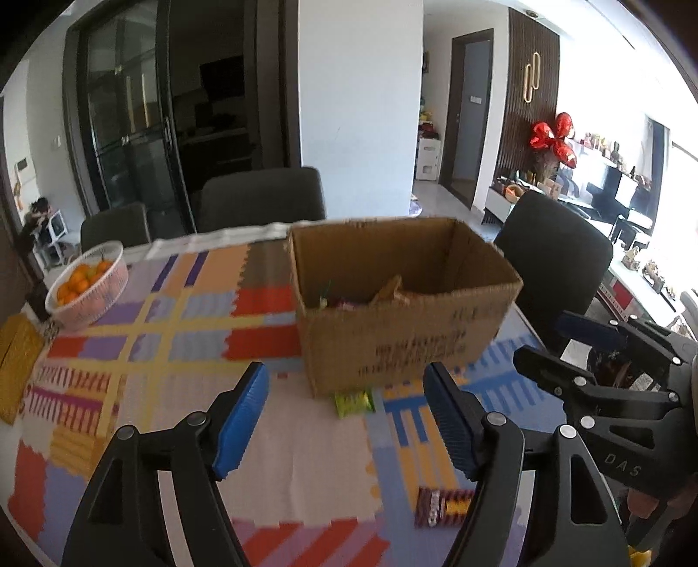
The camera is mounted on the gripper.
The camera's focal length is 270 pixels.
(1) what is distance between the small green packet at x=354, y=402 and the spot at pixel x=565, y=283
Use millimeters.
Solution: about 664 mm
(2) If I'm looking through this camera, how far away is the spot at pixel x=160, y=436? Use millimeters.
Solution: about 65 mm
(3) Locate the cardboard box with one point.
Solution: x=405, y=301
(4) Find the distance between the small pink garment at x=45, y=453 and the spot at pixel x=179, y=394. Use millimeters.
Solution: no small pink garment visible
